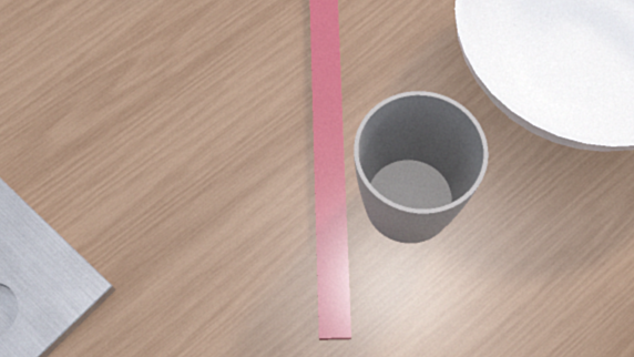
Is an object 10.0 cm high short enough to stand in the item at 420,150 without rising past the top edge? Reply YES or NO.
NO
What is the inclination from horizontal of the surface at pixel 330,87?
around 0 deg
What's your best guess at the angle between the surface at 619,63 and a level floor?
around 0 deg
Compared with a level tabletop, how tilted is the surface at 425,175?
around 0 deg
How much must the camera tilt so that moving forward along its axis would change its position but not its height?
around 67 deg
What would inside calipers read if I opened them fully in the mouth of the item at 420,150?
around 5.5 cm
